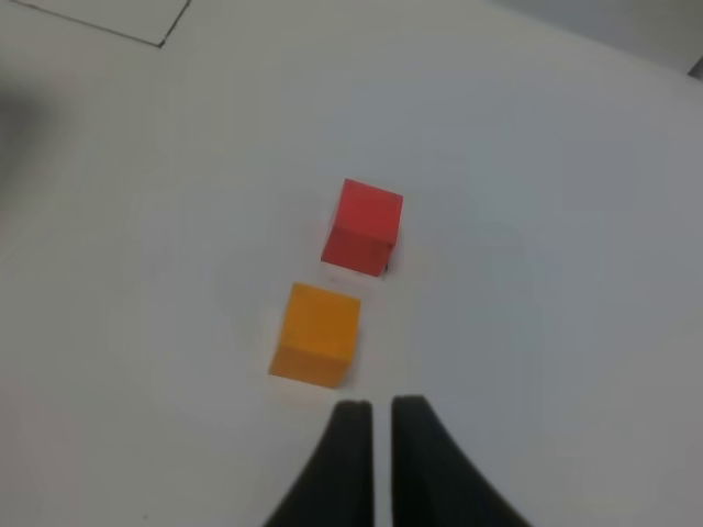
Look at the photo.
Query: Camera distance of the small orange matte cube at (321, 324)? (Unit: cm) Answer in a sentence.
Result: Looking through the camera, the small orange matte cube at (321, 324) is about 35.6cm away.
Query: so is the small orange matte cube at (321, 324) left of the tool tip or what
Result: yes
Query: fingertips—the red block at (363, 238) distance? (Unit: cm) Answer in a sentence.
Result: The Euclidean distance from the gripper fingertips to the red block at (363, 238) is 28.6cm.
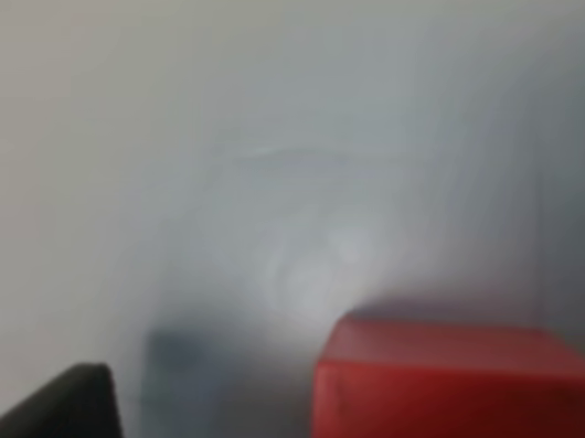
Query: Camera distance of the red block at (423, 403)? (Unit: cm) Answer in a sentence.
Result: Looking through the camera, the red block at (423, 403) is about 9.4cm away.
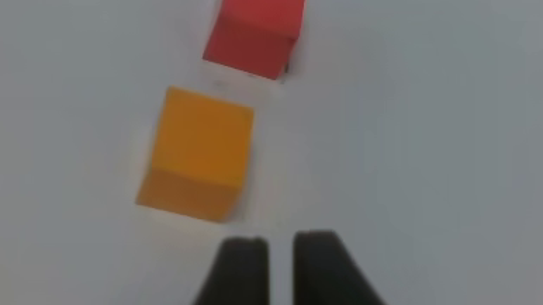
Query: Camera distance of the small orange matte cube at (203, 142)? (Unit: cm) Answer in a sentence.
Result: Looking through the camera, the small orange matte cube at (203, 142) is about 35.6cm away.
